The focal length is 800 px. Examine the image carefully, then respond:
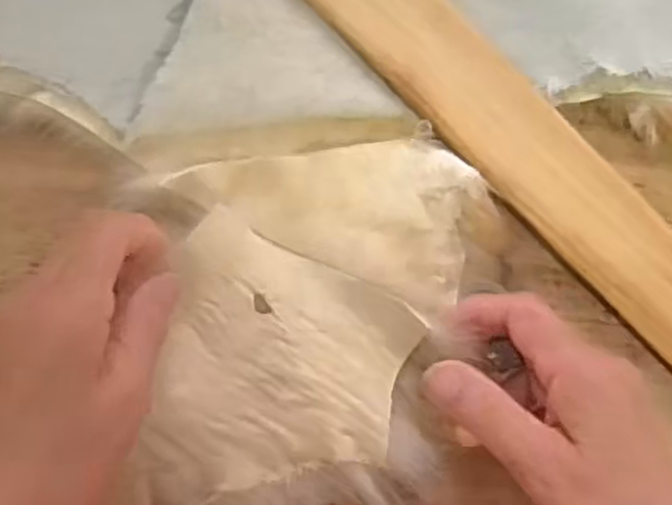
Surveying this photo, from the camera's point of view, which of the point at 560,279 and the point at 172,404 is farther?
the point at 560,279

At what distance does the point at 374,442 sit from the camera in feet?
1.22

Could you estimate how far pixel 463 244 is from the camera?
1.231ft

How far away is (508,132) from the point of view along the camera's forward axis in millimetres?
384

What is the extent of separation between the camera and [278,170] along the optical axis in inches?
14.89

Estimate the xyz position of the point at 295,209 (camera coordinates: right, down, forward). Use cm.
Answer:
(-1.9, -2.1, 38.1)

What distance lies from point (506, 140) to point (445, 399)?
136mm

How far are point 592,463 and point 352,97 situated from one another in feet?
0.63

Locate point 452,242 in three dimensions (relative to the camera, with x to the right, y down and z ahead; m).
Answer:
(0.056, -0.005, 0.376)

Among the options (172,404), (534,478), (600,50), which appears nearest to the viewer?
(534,478)

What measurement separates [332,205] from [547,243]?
0.355 ft

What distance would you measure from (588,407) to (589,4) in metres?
0.21

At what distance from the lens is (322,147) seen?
14.92 inches

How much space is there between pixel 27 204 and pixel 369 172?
0.16 metres

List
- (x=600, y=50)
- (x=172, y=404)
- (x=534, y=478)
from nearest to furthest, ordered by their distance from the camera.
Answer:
(x=534, y=478)
(x=172, y=404)
(x=600, y=50)

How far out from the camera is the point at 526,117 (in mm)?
384

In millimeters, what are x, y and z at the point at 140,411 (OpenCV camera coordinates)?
(-71, 58, 308)

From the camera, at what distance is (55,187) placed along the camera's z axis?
1.245 feet

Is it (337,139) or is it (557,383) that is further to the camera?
(337,139)

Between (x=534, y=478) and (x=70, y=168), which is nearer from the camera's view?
(x=534, y=478)

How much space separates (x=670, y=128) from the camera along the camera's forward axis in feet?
1.31

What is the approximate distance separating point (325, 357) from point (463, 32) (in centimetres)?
17.0

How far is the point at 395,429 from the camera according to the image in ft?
1.22
